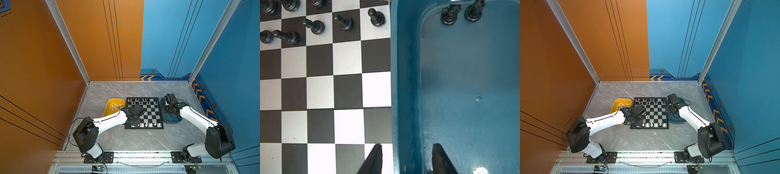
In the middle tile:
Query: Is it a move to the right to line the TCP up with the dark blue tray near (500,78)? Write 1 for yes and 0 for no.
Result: 1
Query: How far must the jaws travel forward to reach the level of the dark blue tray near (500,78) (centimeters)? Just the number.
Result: 7.9
